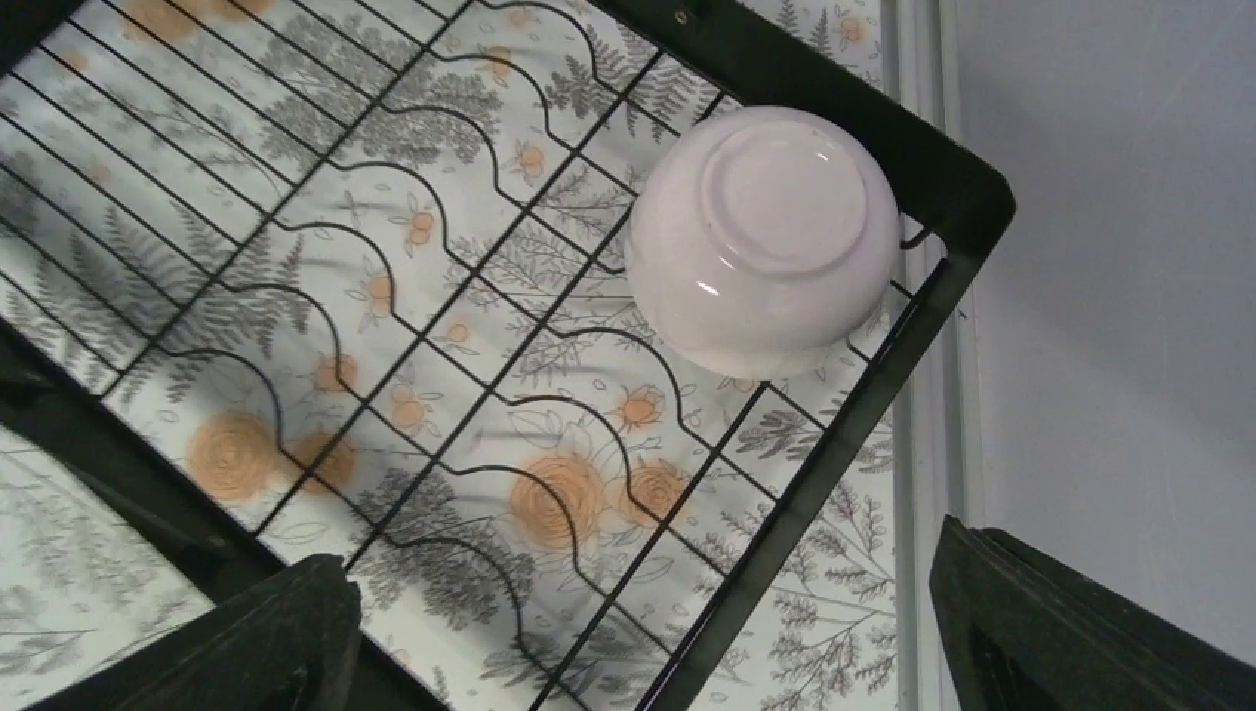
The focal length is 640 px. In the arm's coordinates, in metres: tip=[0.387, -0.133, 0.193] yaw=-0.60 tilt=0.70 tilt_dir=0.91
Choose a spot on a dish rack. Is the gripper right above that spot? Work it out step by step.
Dish rack: at (760, 67)
Spot straight below the gripper: (628, 549)
Gap right in the image ≈ 0.055 m
Gap up in the image ≈ 0.198 m
Image right, in the arm's axes = (cos(yaw), sin(yaw)) = (cos(-0.60), sin(-0.60)) = (0.825, -0.565)
Image up, in the arm's axes = (-sin(yaw), cos(yaw)) = (0.565, 0.825)
Move = gap right * image right + gap up * image up = 0.055 * (0.825, -0.565) + 0.198 * (0.565, 0.825) = (0.157, 0.132) m
Target = tip + move = (0.387, -0.133) + (0.157, 0.132) = (0.544, -0.001) m
Length of the move = sqrt(0.157^2 + 0.132^2) = 0.205 m
Lined up (within 0.02 m)? 0.205 >= 0.02, so no
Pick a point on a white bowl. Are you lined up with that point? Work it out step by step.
White bowl: at (760, 251)
Spot straight below the gripper: (628, 549)
Gap right in the image ≈ 0.045 m
Gap up in the image ≈ 0.101 m
Image right, in the arm's axes = (cos(yaw), sin(yaw)) = (cos(-0.60), sin(-0.60)) = (0.825, -0.565)
Image up, in the arm's axes = (-sin(yaw), cos(yaw)) = (0.565, 0.825)
Move = gap right * image right + gap up * image up = 0.045 * (0.825, -0.565) + 0.101 * (0.565, 0.825) = (0.094, 0.058) m
Target = tip + move = (0.387, -0.133) + (0.094, 0.058) = (0.481, -0.075) m
Length of the move = sqrt(0.094^2 + 0.058^2) = 0.110 m
Lined up (within 0.02 m)? 0.110 >= 0.02, so no
